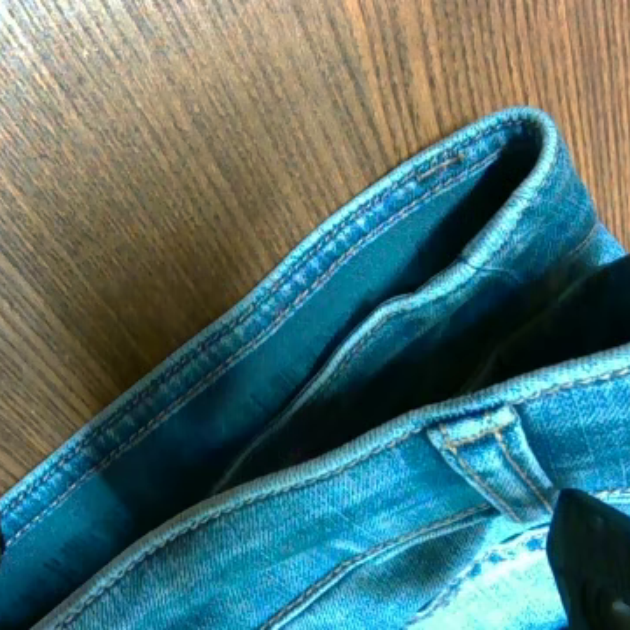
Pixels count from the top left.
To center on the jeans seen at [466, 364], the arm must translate right.
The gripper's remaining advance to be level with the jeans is 0.042m.
